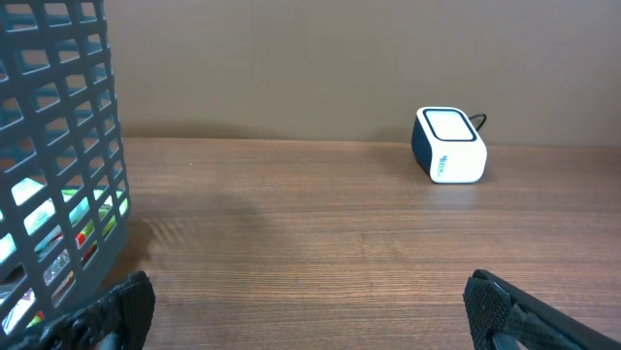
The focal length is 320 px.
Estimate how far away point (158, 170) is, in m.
0.504
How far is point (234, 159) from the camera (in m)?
0.546
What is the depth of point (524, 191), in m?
0.487
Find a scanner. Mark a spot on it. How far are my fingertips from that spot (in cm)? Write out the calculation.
Where the fingertips would meet: pixel (308, 287), depth ≈ 9.5 cm
Scanner: pixel (448, 146), depth ≈ 47.8 cm
Forward = object depth - fingertip depth = 47.8 - 9.5 = 38.3 cm
Right of the fingertips ≈ 21.0 cm
Down from the fingertips ≈ -7.9 cm
Straight-line distance = sqrt(forward^2 + right^2 + down^2) = sqrt(38.3^2 + 21.0^2 + (-7.9)^2) = 44.4 cm
